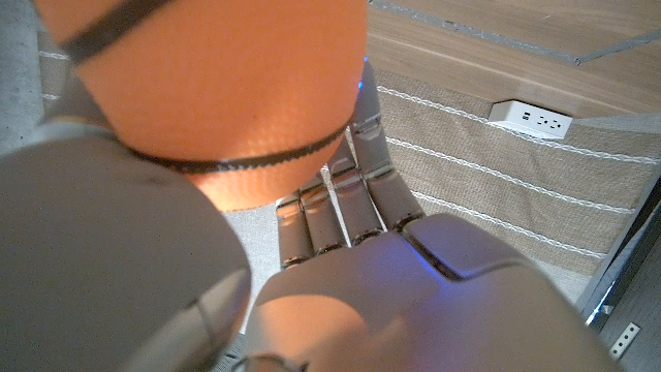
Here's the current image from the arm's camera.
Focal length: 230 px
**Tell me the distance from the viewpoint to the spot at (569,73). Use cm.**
32.9 centimeters

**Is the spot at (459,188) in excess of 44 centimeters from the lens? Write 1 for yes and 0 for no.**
1

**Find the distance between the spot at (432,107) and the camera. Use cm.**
56.6 centimeters

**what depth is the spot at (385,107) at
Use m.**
0.574 meters

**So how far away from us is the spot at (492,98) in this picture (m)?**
0.516 meters

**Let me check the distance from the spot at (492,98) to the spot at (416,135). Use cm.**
16.9 centimeters

